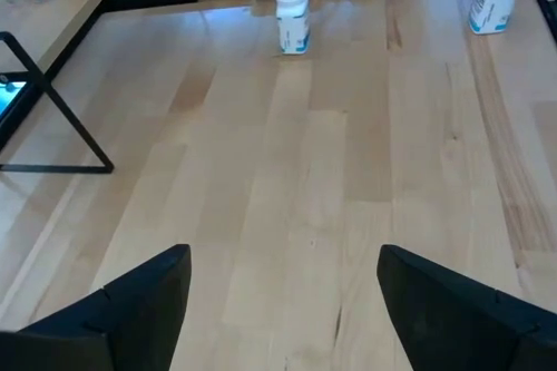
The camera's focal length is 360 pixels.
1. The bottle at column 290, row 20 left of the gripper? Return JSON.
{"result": false}
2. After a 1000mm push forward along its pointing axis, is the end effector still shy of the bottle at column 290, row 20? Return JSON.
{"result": false}
